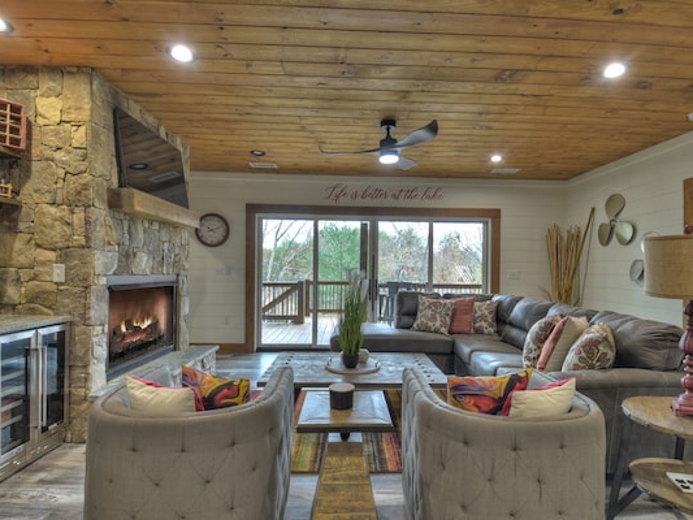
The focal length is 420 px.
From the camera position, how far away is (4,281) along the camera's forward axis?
3.05 metres

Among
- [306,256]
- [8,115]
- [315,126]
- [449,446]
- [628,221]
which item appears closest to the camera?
[449,446]

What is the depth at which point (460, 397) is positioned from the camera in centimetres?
174

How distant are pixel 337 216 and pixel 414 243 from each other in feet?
4.12

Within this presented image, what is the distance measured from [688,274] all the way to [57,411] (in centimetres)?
384

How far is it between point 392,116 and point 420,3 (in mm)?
1620

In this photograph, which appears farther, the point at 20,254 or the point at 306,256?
the point at 306,256

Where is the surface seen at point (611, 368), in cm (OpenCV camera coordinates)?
(167, 68, 261)

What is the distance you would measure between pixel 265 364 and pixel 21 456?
118 inches

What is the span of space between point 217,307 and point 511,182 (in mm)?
4785

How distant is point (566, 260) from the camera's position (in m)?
6.17

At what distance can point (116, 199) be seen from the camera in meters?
3.22

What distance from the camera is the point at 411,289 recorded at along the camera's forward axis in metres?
6.46

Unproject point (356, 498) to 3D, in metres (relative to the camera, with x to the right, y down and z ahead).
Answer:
(0.04, 0.95, 1.69)

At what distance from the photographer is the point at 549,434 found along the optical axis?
1435 mm

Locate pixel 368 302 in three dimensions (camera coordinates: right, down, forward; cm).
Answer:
(34, 65, 645)

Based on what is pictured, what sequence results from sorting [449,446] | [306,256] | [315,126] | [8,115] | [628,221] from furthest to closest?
[306,256]
[628,221]
[315,126]
[8,115]
[449,446]

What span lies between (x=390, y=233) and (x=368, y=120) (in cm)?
274

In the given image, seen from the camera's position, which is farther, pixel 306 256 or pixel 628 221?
pixel 306 256

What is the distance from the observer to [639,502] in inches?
88.8

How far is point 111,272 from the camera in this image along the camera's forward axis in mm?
3266

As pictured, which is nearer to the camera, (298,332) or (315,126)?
(315,126)

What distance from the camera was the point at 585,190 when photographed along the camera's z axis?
5.93 metres
